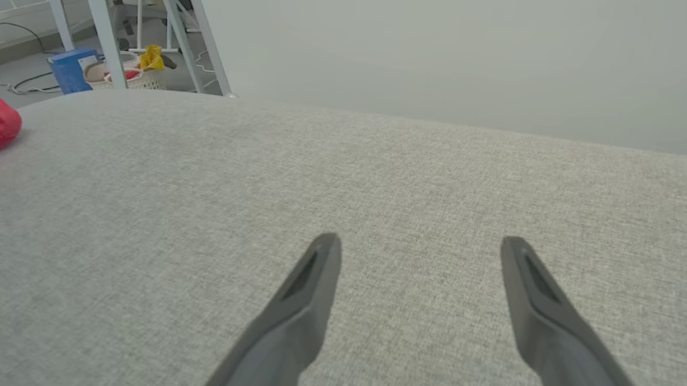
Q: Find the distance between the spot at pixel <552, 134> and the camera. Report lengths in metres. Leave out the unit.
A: 0.472
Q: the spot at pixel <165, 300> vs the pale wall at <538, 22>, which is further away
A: pale wall at <538, 22>
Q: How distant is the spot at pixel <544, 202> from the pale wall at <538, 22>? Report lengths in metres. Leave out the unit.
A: 0.314
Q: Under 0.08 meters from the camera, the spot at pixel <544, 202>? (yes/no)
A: no
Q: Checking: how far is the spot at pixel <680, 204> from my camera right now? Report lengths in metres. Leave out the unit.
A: 0.183
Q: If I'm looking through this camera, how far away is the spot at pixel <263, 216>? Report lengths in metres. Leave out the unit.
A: 0.218
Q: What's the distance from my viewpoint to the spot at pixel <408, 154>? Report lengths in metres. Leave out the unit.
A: 0.262
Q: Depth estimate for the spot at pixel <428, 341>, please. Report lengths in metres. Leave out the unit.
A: 0.137
